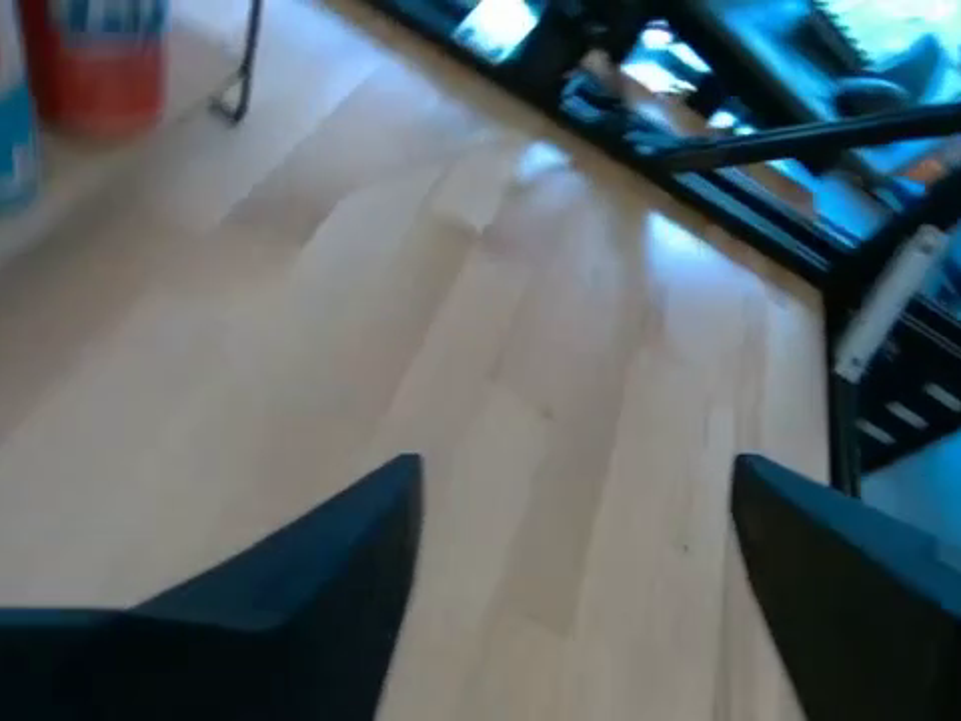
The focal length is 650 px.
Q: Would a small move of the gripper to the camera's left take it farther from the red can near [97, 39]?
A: no
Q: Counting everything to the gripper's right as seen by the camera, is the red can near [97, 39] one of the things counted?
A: no
